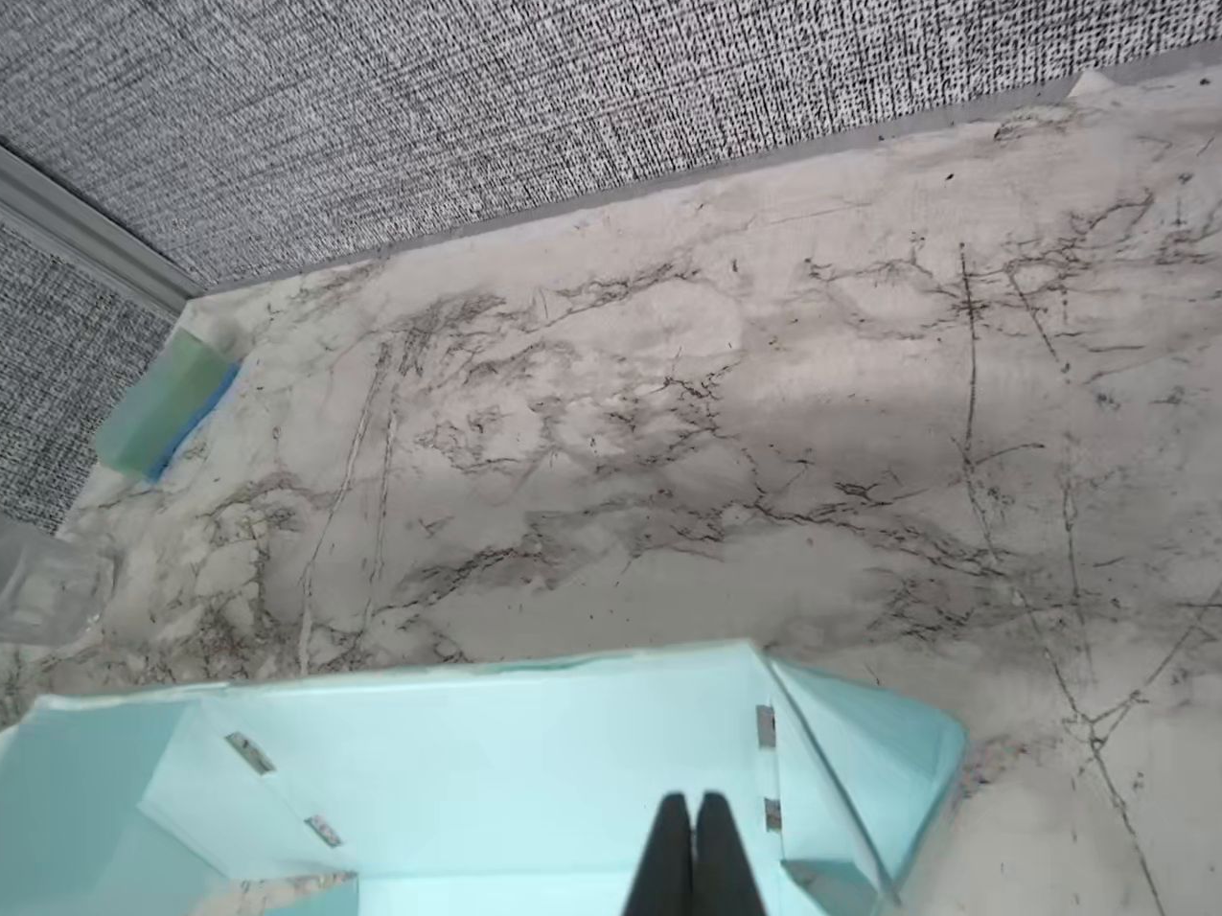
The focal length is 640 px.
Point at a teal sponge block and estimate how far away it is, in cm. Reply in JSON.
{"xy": [191, 373], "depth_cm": 50.6}
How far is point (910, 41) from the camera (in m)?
0.338
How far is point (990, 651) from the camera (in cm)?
22.1
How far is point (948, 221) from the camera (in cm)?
30.3
